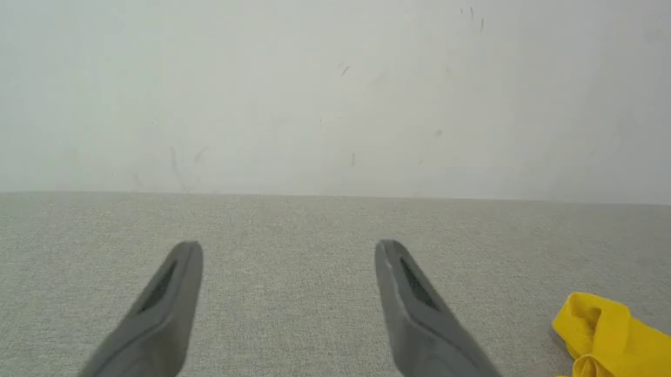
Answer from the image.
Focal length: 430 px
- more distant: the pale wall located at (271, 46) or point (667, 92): Point (667, 92).
